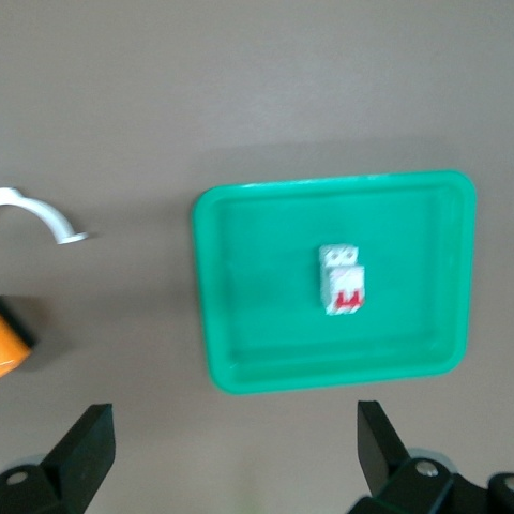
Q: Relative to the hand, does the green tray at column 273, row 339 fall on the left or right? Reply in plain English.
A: For alignment with the green tray at column 273, row 339, the direction of travel is right.
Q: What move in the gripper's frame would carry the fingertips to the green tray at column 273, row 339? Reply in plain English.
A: The fingertips will meet the green tray at column 273, row 339 after a gripper-frame move of 0.029m right, 0.091m down and 0.373m forward.
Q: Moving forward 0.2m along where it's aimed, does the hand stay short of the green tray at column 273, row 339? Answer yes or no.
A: yes
